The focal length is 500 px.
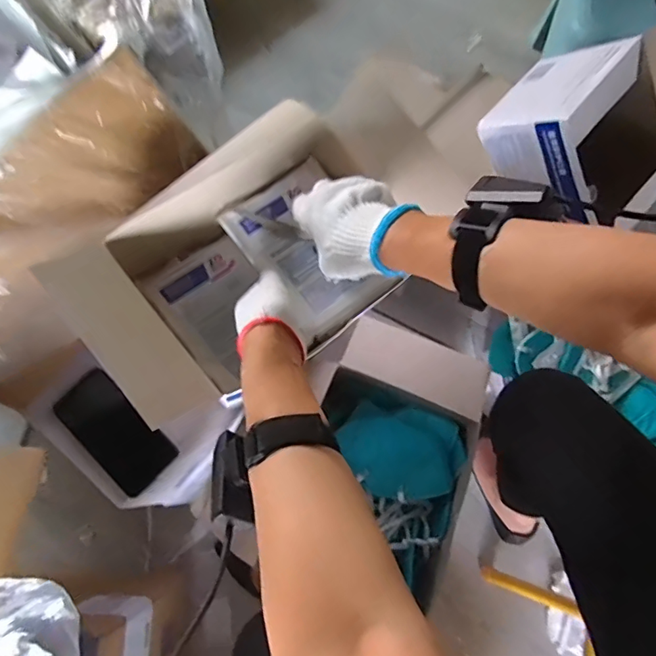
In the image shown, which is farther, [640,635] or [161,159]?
[161,159]

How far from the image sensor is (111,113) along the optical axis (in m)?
0.549

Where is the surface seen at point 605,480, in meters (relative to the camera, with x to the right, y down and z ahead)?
(0.258, 0.142, 0.461)

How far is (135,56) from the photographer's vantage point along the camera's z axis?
56.1 centimetres

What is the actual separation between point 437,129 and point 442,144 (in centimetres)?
3.3

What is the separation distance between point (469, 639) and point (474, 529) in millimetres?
179

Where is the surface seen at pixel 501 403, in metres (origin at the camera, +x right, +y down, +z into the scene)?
(0.180, 0.079, 0.514)

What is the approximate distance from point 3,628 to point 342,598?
0.791ft

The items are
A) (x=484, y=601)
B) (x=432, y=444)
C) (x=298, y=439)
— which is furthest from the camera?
(x=484, y=601)

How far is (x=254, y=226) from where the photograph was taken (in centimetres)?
56.4

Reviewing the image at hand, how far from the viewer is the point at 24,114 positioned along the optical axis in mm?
517

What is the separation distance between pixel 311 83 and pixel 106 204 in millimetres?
779

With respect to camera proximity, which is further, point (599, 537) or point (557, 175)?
point (557, 175)

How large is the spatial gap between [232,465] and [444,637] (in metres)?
0.721

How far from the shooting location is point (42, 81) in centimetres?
51.6

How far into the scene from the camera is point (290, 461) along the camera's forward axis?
1.047ft

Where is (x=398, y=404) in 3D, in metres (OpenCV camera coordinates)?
(0.097, 0.107, 0.690)

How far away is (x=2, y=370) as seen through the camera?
0.515 metres

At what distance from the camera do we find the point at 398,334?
653mm

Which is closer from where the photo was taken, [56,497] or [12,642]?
[12,642]

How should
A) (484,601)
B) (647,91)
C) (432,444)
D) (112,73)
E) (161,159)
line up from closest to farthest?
(112,73)
(161,159)
(432,444)
(647,91)
(484,601)

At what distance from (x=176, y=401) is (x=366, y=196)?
25.0 centimetres

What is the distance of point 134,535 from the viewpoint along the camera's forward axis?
37.27 inches
